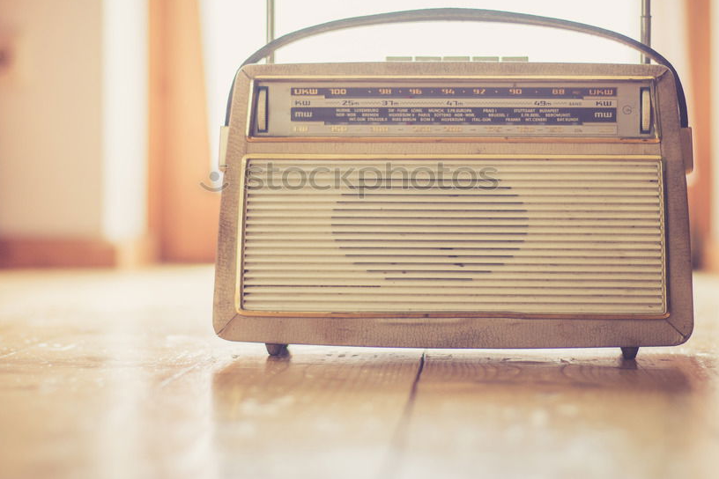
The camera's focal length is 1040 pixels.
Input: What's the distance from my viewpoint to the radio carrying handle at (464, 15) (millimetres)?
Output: approx. 641 millimeters
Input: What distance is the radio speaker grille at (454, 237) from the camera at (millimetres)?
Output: approx. 605 millimeters
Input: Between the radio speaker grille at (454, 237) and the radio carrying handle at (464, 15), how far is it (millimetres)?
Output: approx. 141 millimeters
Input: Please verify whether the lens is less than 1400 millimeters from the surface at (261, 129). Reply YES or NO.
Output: YES
